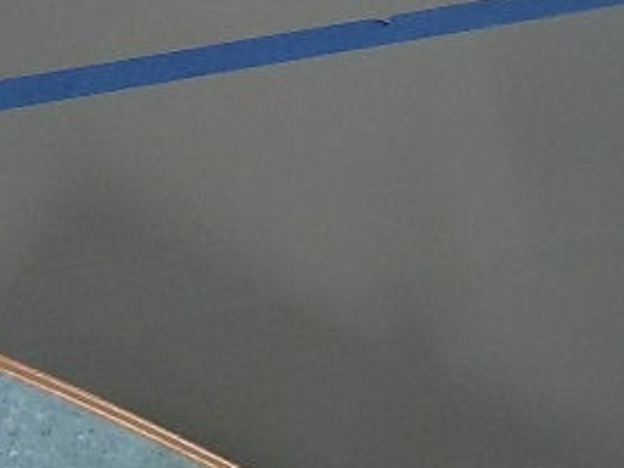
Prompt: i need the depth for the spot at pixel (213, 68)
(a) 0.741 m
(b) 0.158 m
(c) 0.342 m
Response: (c) 0.342 m

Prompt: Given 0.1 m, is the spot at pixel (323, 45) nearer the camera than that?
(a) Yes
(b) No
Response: (b) No

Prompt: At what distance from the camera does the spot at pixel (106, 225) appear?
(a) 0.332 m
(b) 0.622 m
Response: (a) 0.332 m

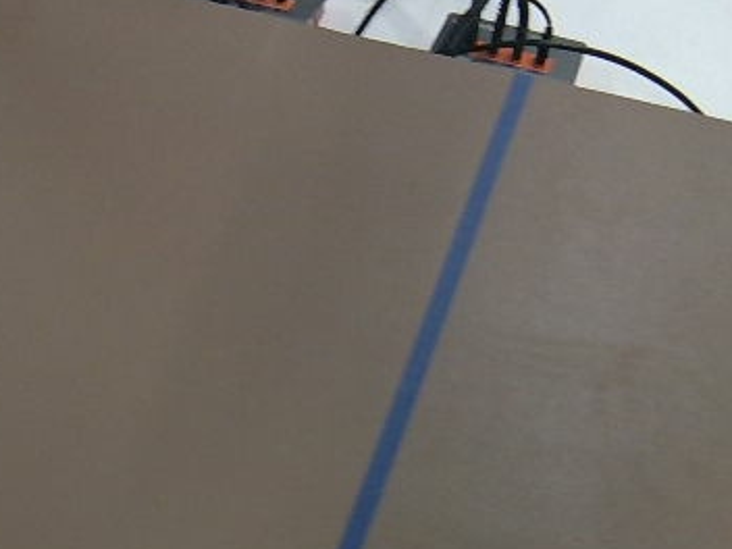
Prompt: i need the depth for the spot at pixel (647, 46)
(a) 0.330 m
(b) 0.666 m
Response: (b) 0.666 m

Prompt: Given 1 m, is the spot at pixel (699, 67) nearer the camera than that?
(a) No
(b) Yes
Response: (b) Yes

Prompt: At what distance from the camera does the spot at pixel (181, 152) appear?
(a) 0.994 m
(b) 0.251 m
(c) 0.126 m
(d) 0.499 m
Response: (d) 0.499 m

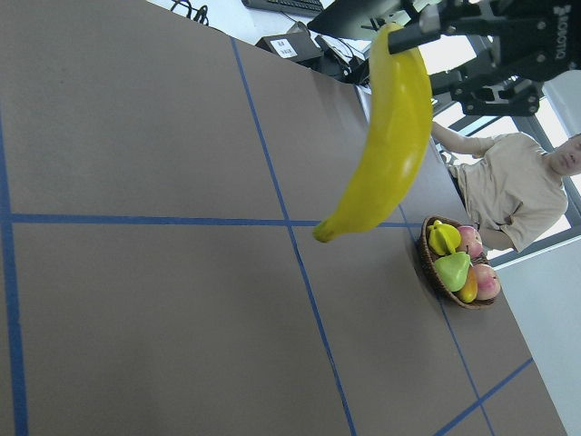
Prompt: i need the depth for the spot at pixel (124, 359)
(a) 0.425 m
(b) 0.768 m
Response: (a) 0.425 m

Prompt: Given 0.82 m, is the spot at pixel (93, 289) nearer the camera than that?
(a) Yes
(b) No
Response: (a) Yes

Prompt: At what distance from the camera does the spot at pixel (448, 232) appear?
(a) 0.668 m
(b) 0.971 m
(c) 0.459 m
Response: (b) 0.971 m

